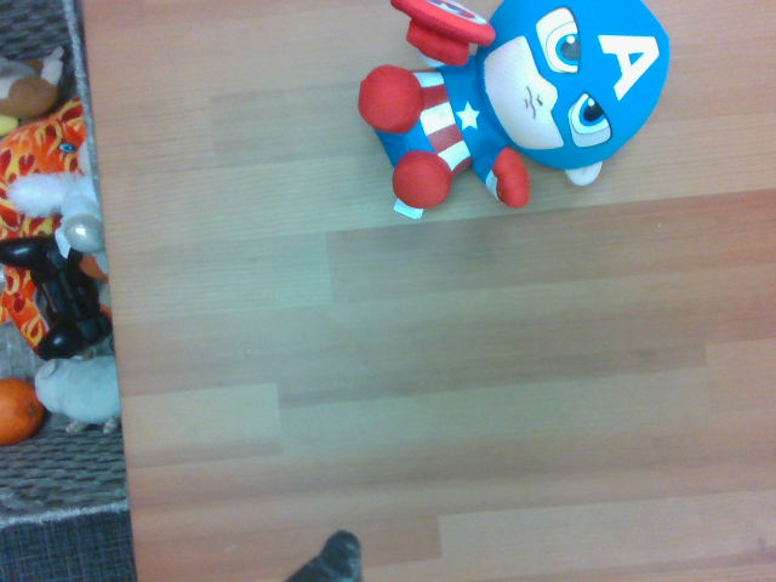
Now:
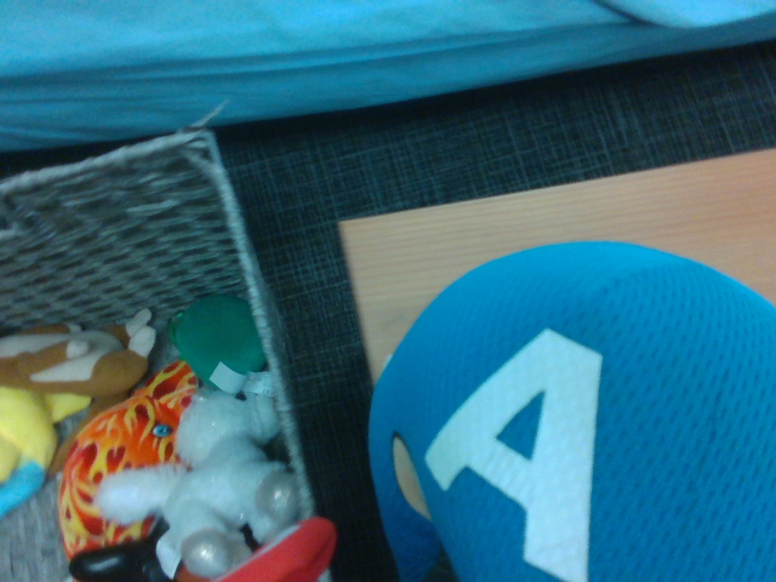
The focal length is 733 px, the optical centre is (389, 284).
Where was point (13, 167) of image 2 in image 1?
out of view
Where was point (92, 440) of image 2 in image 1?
[8, 147]
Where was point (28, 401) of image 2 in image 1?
out of view
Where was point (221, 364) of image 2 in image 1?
hidden
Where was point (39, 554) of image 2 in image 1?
out of view
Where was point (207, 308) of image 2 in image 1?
hidden
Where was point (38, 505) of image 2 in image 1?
out of view
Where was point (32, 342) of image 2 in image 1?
out of view
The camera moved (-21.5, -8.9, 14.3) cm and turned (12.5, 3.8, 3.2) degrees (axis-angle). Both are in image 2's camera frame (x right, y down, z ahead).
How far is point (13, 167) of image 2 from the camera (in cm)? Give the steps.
Match in image 1: out of view, so can't triangulate
Depth ~ 80.1 cm
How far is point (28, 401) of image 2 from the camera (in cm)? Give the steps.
Match in image 1: out of view, so can't triangulate
Depth ~ 69.9 cm
